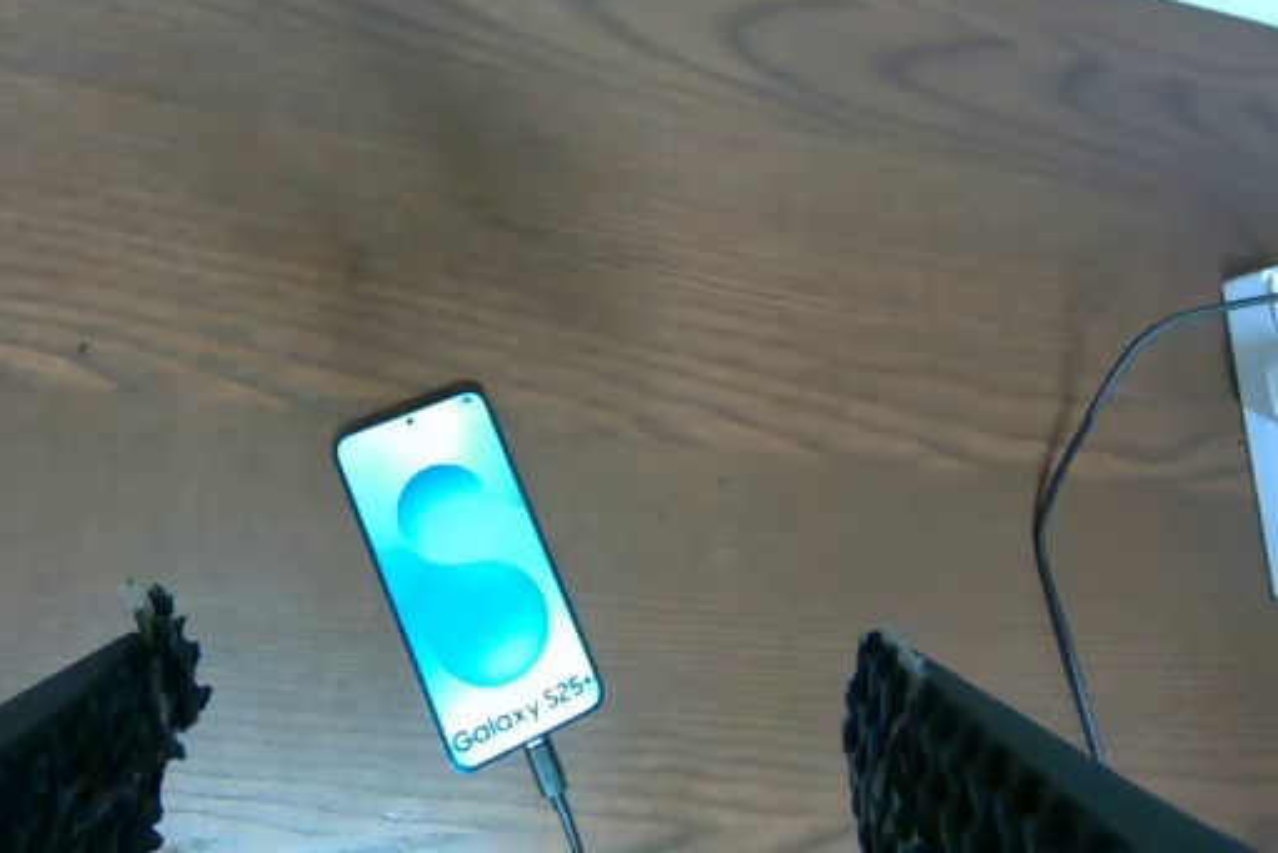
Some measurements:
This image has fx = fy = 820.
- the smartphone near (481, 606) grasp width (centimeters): 7.3
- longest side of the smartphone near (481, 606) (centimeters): 16.2
